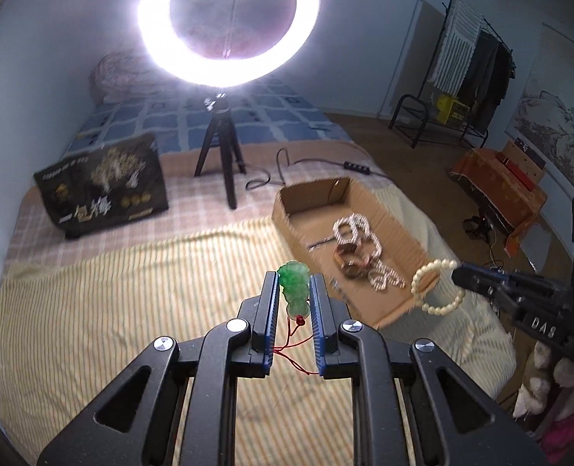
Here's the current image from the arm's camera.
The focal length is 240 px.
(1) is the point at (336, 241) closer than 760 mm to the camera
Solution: Yep
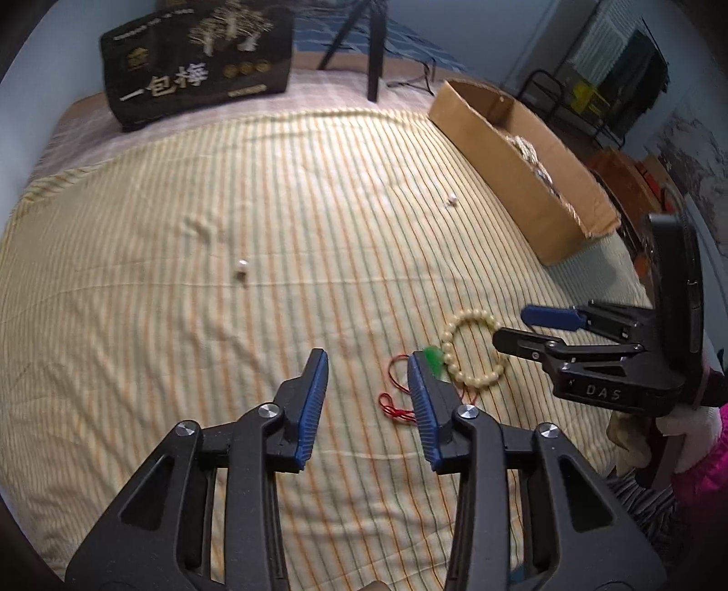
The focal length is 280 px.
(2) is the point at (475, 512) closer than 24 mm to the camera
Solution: Nope
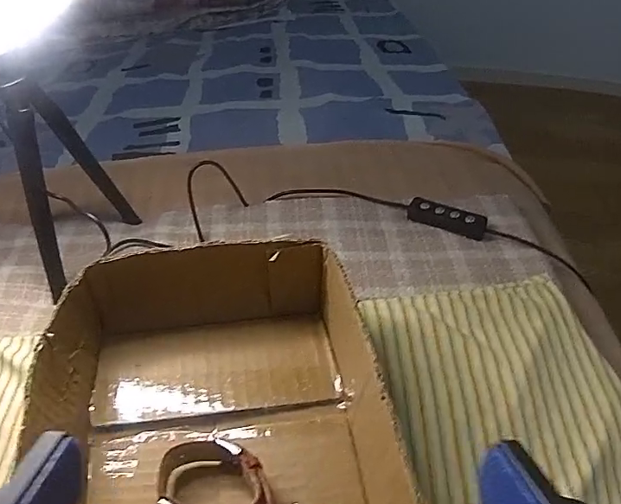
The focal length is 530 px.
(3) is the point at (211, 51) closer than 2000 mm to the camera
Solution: Yep
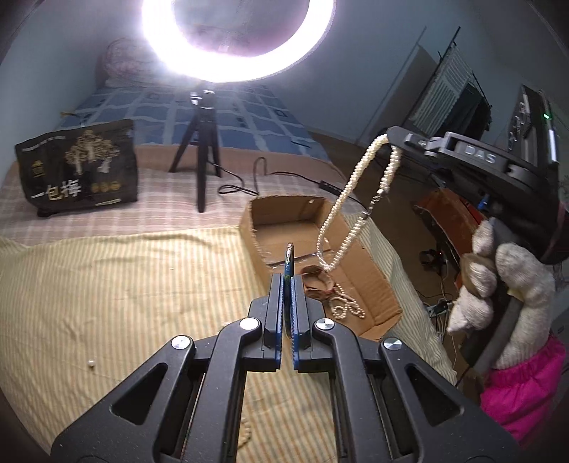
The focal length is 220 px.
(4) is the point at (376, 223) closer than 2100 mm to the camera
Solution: Yep
